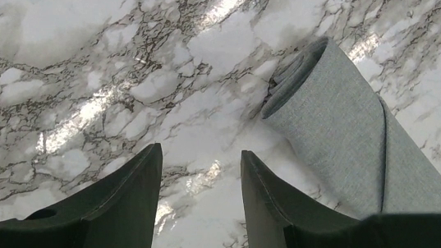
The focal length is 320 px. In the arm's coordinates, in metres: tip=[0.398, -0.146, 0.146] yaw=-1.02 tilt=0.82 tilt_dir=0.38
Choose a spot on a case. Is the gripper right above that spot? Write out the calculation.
Case: pixel (342, 137)
Where the gripper would land: (178, 129)
Error right in the picture: about 0.139 m
Error up in the picture: about -0.008 m
Picture right, in the arm's axes = (cos(yaw), sin(yaw)) = (cos(-1.02), sin(-1.02)) = (0.523, -0.852)
Picture up, in the arm's axes = (-sin(yaw), cos(yaw)) = (0.852, 0.523)
Move = error right * picture right + error up * picture up = 0.139 * (0.523, -0.852) + (-0.008) * (0.852, 0.523) = (0.066, -0.123) m
New position = tip + move = (0.398, -0.146) + (0.066, -0.123) = (0.464, -0.269) m
Distance to move = sqrt(0.066^2 + (-0.123)^2) = 0.140 m
Lined up (within 0.02 m)? 0.140 >= 0.02, so no
